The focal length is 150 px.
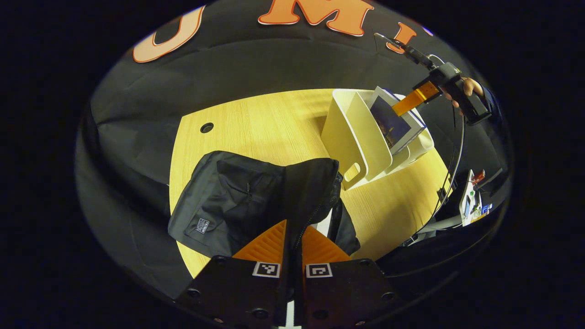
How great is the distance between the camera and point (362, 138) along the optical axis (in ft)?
1.295

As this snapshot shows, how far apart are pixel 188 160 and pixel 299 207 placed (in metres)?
0.469

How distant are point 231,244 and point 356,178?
34.6 cm

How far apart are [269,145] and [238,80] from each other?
328 mm

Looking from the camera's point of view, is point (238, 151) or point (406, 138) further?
point (238, 151)

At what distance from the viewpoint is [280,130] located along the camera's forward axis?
0.493 metres

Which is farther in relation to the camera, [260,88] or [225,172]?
[260,88]

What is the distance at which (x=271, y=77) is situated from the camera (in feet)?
1.558

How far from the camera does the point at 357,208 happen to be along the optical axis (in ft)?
1.238

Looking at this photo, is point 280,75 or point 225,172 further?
point 280,75

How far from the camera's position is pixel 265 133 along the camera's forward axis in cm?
48.5

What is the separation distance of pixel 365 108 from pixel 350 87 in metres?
0.423

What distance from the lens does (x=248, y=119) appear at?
513 millimetres

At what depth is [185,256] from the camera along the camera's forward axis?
27.3cm

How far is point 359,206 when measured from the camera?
380 millimetres

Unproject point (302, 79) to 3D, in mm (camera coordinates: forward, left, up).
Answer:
(521, -48, 434)

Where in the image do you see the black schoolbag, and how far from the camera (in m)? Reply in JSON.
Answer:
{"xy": [237, 201], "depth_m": 0.323}

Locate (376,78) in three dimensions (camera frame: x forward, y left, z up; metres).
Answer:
(0.513, -0.433, 0.521)
